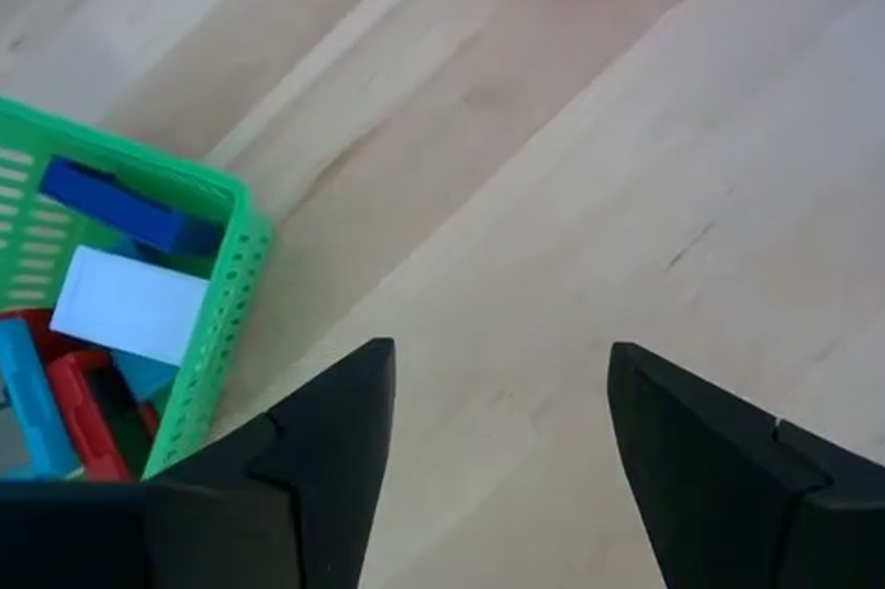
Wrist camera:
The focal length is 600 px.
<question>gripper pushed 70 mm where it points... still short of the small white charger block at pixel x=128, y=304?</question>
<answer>Yes.</answer>
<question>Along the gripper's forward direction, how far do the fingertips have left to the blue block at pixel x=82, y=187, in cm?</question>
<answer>12.9 cm.</answer>
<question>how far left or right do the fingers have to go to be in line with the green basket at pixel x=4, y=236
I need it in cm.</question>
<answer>18.6 cm to the left.</answer>
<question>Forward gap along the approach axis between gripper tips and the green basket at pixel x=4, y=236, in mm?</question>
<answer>128 mm.</answer>
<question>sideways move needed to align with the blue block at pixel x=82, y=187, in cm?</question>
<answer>15.1 cm to the left.</answer>
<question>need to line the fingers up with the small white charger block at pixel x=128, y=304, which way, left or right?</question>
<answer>Left.</answer>
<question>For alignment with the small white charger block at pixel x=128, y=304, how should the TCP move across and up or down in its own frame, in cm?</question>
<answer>13.2 cm to the left; 3.8 cm down.</answer>
